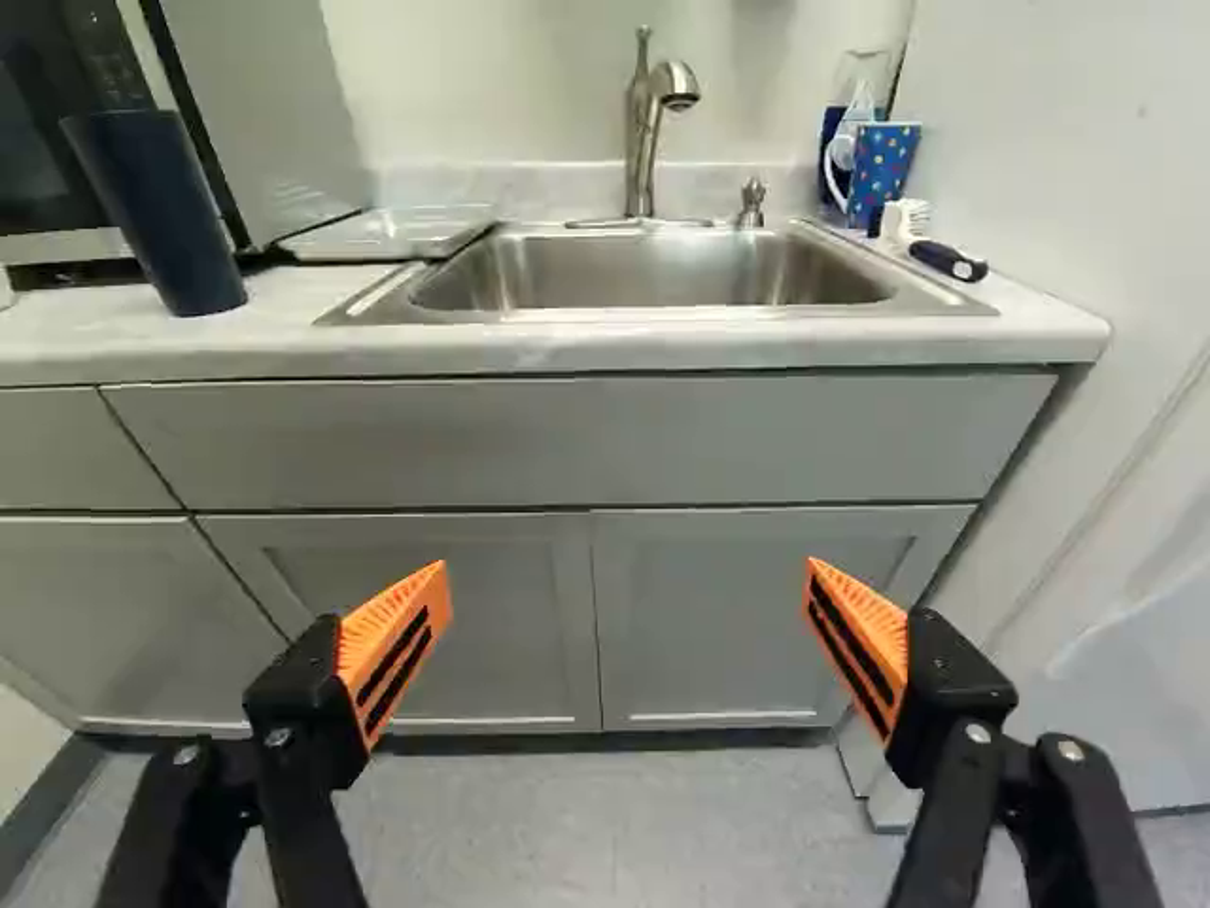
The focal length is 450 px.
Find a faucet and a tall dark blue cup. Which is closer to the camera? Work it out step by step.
Faucet: at (662, 86), depth ≈ 54.2 cm
Tall dark blue cup: at (137, 156), depth ≈ 34.5 cm
Compare the depths: 34.5 < 54.2
Closer: tall dark blue cup
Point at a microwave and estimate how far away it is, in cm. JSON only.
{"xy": [246, 67], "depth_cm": 50.2}
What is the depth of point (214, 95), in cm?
46.1
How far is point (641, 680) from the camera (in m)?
0.734
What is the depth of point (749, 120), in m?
0.787
